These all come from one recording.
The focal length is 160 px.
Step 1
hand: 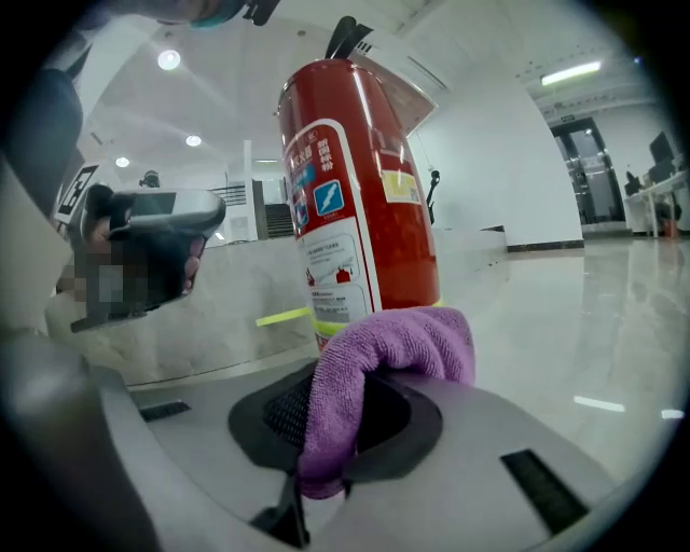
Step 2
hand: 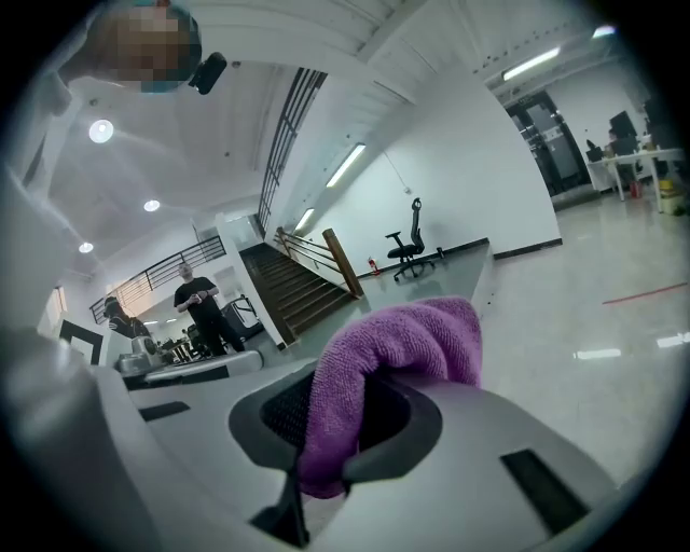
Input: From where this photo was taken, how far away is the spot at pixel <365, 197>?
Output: Approximately 3215 mm.
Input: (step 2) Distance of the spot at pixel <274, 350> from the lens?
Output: Approximately 2127 mm.
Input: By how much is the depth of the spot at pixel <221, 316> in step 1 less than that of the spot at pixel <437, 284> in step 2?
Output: 1349 mm.
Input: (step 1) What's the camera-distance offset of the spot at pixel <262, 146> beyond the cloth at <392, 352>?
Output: Approximately 4949 mm.
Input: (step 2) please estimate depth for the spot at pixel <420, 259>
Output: Approximately 2787 mm.
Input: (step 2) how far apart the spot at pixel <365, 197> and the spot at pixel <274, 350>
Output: Approximately 3300 mm.
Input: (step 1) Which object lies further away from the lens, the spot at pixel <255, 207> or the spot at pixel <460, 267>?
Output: The spot at pixel <255, 207>.
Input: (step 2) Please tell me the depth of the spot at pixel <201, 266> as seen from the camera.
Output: Approximately 4605 mm.
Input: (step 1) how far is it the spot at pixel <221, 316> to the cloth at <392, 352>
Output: Approximately 408 mm.
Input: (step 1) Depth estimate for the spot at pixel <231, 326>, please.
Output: Approximately 344 mm.
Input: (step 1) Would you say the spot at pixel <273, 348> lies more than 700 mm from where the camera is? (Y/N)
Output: N.
